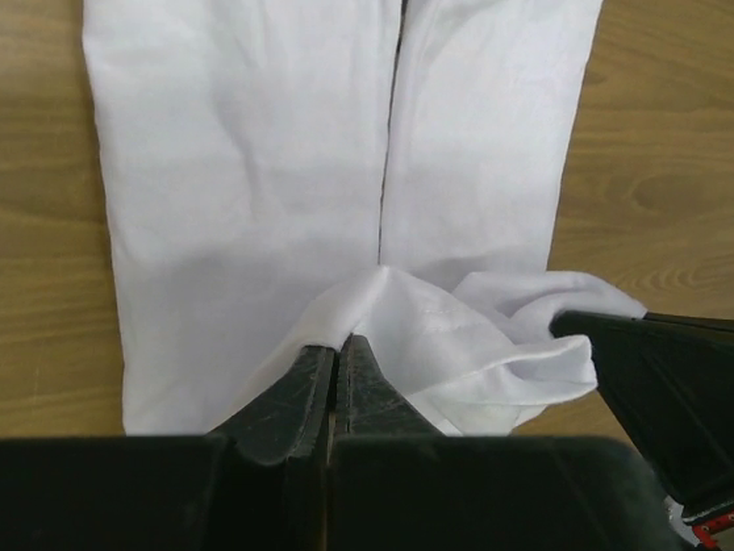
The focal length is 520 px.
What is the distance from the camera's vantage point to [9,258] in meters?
0.175

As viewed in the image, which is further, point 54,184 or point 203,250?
point 203,250

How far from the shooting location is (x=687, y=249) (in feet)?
1.370

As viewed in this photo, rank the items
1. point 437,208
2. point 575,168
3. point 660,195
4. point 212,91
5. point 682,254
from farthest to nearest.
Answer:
point 682,254
point 660,195
point 575,168
point 437,208
point 212,91

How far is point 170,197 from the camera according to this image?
0.634ft

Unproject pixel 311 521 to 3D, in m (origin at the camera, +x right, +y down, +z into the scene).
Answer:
(-0.007, 0.032, 0.066)

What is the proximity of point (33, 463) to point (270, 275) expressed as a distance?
0.194 metres

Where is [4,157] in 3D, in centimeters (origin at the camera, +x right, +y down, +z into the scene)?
(-11.9, -3.9, 16.6)

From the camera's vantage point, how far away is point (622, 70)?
314mm

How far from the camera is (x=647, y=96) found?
33.4cm

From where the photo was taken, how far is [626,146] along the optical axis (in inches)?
13.29

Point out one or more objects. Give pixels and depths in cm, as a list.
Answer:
- pinched white cloth (372, 305): 16.0 cm

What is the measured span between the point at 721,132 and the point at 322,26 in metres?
0.345

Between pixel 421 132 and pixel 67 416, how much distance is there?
19.6cm

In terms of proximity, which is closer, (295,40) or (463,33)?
(295,40)

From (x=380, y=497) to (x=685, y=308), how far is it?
0.498m

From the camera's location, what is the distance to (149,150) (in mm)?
185

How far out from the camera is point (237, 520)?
4.2 cm
